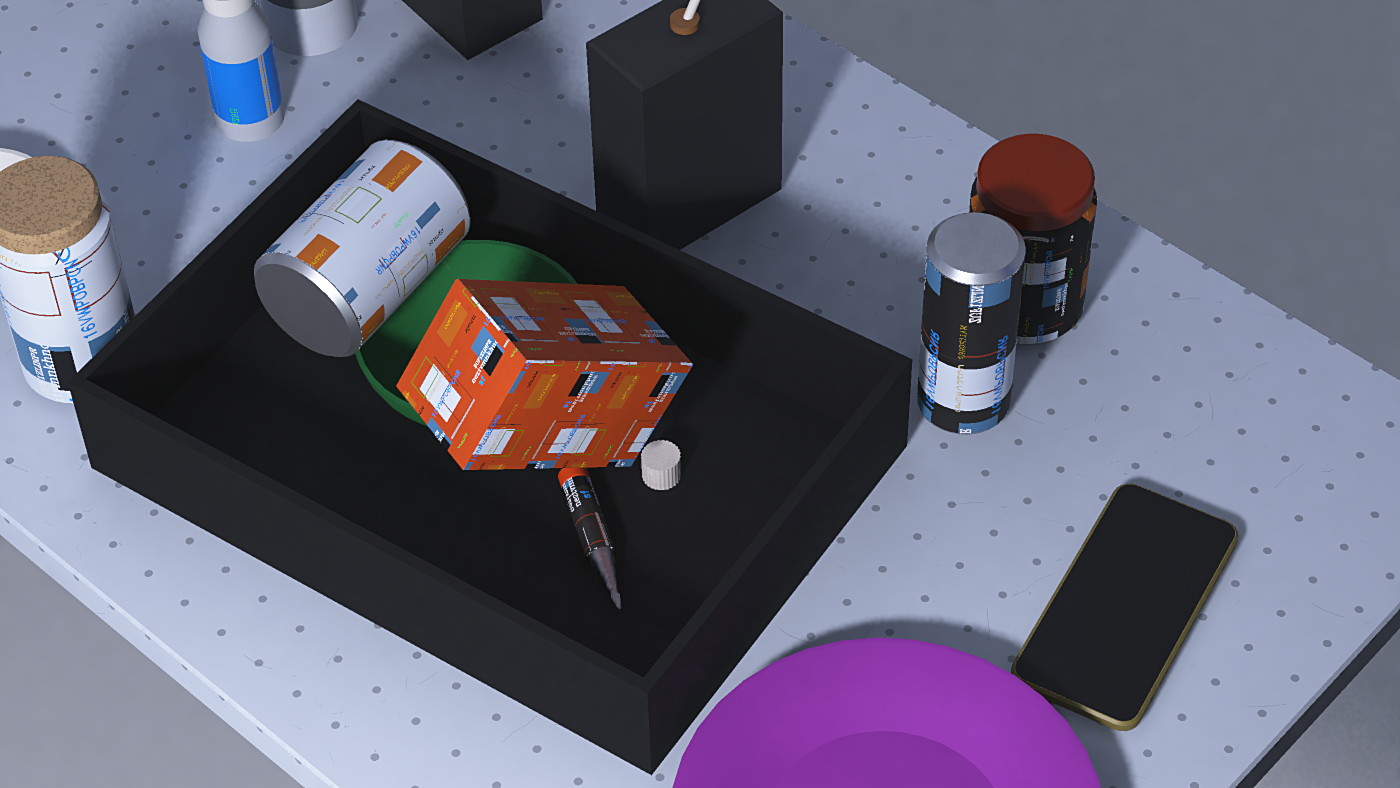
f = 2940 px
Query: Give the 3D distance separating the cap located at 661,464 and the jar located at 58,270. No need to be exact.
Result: 1 ft
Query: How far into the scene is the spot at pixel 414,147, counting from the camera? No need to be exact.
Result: 5 ft
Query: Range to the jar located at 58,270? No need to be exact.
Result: 5 ft
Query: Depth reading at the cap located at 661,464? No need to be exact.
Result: 5 ft
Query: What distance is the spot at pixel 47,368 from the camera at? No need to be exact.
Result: 5 ft
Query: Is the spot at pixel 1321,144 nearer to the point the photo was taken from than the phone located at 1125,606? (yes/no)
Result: no
